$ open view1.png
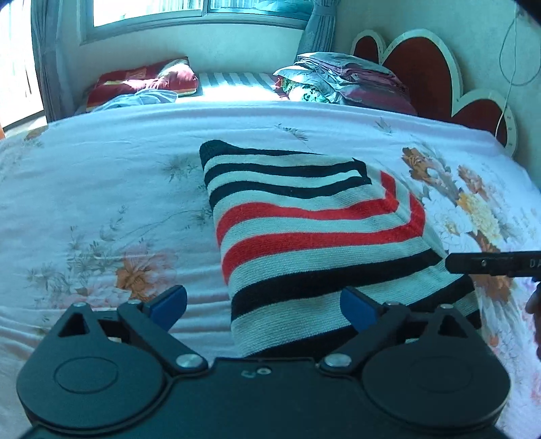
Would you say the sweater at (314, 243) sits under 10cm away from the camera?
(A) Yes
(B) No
B
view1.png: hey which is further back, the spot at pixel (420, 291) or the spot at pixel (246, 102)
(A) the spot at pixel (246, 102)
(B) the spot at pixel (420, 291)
A
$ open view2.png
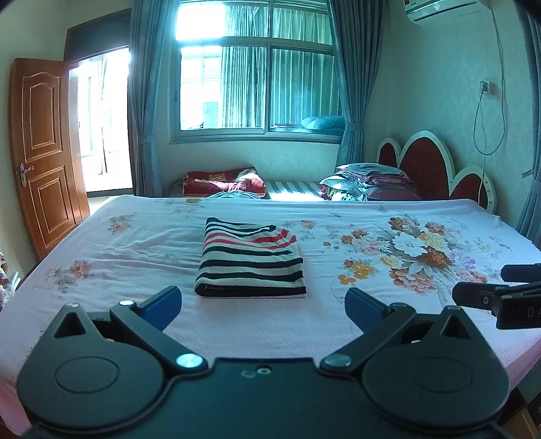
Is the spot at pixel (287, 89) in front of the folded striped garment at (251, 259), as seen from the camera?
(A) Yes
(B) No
B
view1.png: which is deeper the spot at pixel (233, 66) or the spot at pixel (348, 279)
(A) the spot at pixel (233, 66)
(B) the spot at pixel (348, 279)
A
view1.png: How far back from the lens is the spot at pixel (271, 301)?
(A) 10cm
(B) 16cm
B
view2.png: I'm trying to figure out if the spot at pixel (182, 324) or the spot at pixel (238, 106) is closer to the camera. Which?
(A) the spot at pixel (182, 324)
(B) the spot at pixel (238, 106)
A
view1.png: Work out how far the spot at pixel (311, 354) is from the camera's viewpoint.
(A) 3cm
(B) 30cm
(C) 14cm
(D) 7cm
C
